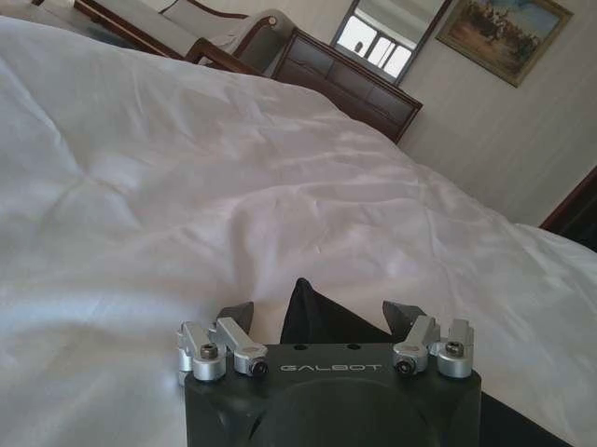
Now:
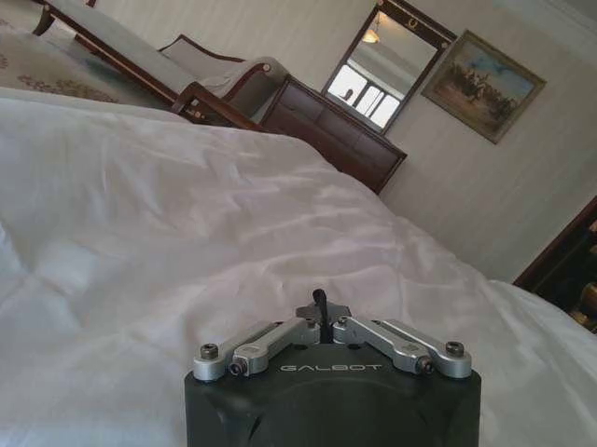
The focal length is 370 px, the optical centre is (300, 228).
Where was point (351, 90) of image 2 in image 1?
[360, 43]
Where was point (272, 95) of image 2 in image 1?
[281, 50]
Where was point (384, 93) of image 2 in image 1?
[395, 44]
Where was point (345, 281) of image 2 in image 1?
[374, 207]
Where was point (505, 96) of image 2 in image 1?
[527, 33]
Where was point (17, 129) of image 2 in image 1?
[54, 46]
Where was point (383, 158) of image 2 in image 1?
[398, 110]
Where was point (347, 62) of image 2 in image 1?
[354, 13]
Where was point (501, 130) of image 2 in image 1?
[522, 72]
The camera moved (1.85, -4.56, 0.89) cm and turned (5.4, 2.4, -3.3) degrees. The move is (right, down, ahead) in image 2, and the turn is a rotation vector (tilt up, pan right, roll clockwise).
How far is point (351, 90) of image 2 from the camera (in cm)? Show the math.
Same point in image 1: (360, 43)
Lens distortion: small
Corrected for the turn = (360, 43) rotated by (-5.4, -2.4, 3.3) degrees = (351, 89)
Disparity in y = 89 - 90 = -1 px, too small to triangulate
Estimated depth ≈ 327.4 cm
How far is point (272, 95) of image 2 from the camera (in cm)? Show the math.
Same point in image 1: (281, 50)
Lens distortion: small
Corrected for the turn = (281, 50) rotated by (-5.4, -2.4, 3.3) degrees = (275, 90)
Disparity in y = 90 - 95 = -5 px, too small to triangulate
Estimated depth ≈ 310.4 cm
